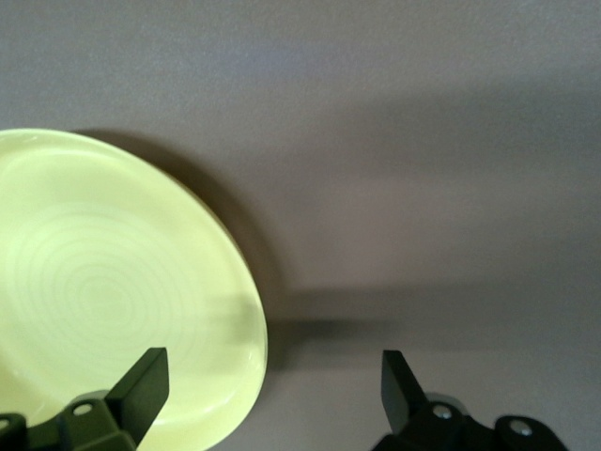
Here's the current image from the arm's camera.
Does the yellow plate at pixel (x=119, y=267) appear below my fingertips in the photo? No
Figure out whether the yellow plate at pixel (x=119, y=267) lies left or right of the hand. Left
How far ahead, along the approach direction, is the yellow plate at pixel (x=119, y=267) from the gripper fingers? Around 21 millimeters
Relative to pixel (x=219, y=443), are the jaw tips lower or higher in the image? Higher
